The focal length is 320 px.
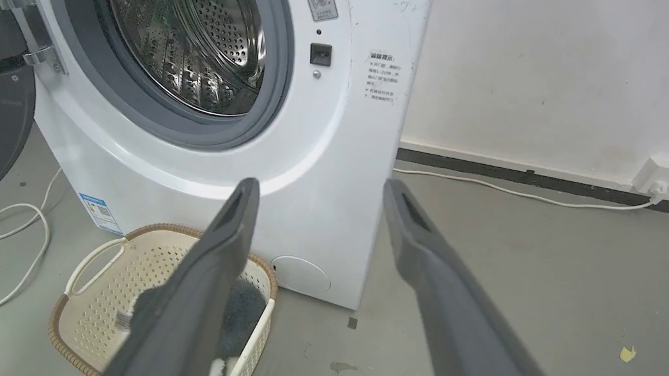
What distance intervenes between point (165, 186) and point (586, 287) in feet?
2.829

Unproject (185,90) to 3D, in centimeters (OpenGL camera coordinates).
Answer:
(-27.2, 17.8, -54.1)

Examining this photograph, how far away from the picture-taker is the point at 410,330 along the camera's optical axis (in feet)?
1.983

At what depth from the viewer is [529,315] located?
0.643m

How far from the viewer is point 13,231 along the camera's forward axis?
2.254ft

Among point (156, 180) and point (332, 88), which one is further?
point (156, 180)

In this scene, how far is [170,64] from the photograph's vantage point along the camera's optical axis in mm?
529

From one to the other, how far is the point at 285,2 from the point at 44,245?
0.788 m

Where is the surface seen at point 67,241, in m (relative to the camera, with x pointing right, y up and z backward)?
(-0.622, -0.127, -0.681)

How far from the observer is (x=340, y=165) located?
0.380 metres

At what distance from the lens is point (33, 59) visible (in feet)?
1.272

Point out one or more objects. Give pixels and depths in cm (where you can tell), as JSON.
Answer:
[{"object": "basket", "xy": [115, 281], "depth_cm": 51.6}, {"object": "looped cable", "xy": [6, 231]}, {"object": "wall socket", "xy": [662, 175], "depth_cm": 79.7}]

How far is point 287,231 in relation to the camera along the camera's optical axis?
488 millimetres

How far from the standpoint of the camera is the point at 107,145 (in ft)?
1.604

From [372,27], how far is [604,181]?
909 mm

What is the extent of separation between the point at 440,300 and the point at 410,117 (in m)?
0.880

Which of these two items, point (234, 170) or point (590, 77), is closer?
point (234, 170)

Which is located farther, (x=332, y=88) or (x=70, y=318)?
(x=70, y=318)
